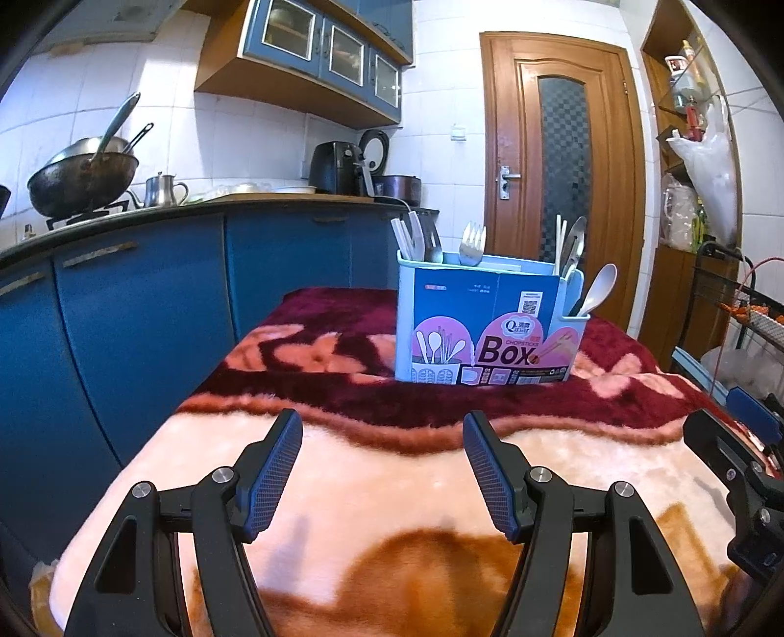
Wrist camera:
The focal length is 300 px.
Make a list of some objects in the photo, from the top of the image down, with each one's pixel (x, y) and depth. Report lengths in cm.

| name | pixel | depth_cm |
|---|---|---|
| blue wall cabinet | [385, 77] | 117.0 |
| black air fryer | [336, 168] | 109.7 |
| silver kettle | [159, 193] | 66.7 |
| metal fork | [472, 247] | 27.9 |
| blue wall cabinet | [271, 255] | 69.1 |
| blue wall cabinet | [374, 264] | 113.7 |
| silver spoon | [603, 284] | 24.6 |
| blue cutlery box | [500, 320] | 23.3 |
| red floral blanket | [327, 355] | 32.9 |

